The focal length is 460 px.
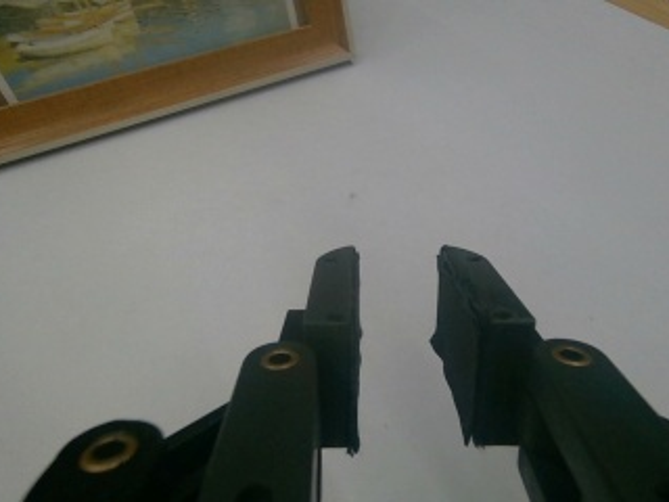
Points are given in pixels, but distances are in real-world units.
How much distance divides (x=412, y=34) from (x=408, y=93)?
0.082 m

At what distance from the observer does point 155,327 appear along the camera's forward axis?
0.670 ft

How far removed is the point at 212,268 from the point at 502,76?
0.777 feet

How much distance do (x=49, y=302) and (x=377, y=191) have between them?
0.552 ft

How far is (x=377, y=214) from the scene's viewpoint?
0.780 ft

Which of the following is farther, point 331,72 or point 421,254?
point 331,72

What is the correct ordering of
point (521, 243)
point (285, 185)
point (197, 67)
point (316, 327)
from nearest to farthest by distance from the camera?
1. point (316, 327)
2. point (521, 243)
3. point (285, 185)
4. point (197, 67)

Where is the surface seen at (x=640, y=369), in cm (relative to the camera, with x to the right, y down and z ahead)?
(12.3, 4.8, 17.5)

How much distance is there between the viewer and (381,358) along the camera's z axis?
0.616 feet

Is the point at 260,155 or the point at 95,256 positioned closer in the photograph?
the point at 95,256

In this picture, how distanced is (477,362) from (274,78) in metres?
0.281

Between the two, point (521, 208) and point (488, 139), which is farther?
point (488, 139)

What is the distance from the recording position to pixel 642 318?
7.43 inches

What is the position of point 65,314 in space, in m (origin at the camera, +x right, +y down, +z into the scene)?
(-0.121, 0.029, 0.212)

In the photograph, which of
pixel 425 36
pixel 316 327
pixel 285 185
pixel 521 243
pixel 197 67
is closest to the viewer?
pixel 316 327

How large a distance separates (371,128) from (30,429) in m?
0.226

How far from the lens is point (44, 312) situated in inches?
8.40

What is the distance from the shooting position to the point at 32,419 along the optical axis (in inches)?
7.16

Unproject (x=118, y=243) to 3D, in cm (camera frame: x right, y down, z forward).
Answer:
(-10.9, -0.4, 23.7)

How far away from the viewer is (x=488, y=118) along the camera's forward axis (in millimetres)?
283

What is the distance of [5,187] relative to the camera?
270 millimetres

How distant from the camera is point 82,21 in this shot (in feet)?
0.880

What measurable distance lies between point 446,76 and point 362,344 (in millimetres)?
214
